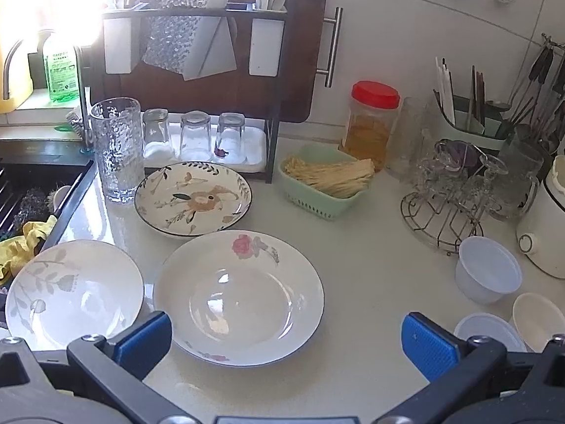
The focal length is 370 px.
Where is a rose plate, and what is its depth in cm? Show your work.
Location: (239, 298)
Edges: (158, 275), (320, 321)
Span in pixels = sqrt((320 - 158)^2 + (321 - 275)^2) = 168 px
Real span: about 19.6 cm
Distance from the camera = focal length * real span / span in pixels = 370 * 19.6 / 168 = 43.2 cm
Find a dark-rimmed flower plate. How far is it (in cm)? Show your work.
Location: (194, 198)
Edges: (135, 207), (251, 190)
Span in pixels = sqrt((251 - 135)^2 + (207 - 190)^2) = 117 px
Real span: about 17.9 cm
Distance from the camera = focal length * real span / span in pixels = 370 * 17.9 / 117 = 56.6 cm
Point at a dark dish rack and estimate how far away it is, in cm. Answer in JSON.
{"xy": [273, 97], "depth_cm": 53.9}
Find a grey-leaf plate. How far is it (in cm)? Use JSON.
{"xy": [74, 293], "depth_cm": 41.1}
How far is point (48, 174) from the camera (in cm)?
61.8
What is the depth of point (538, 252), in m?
0.567
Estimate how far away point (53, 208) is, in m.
0.599
